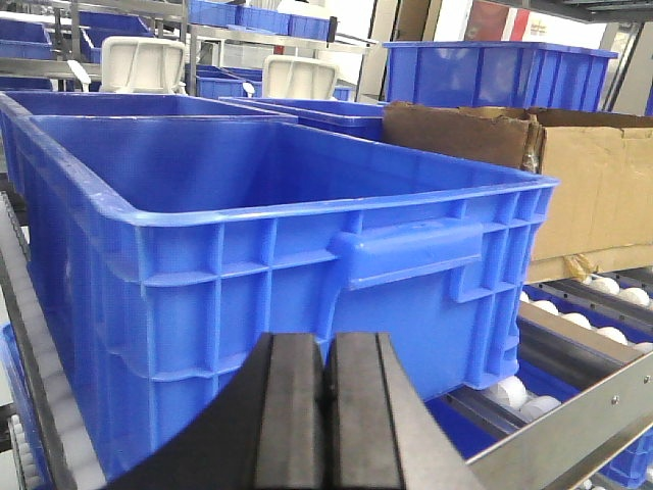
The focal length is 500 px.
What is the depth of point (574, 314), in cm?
54.7
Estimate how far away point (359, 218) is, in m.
0.268
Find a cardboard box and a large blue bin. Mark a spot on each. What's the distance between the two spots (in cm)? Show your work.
Cardboard box: at (571, 175), depth ≈ 57.0 cm
Large blue bin: at (275, 213), depth ≈ 23.4 cm
Gap in the image plane ≈ 30.9 cm
Depth gap = 57.0 − 23.4 = 33.6 cm
Total distance = √(gap in the image plane² + depth gap²) = √(30.9² + 33.6²) = 45.6 cm
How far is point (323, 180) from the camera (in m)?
0.600
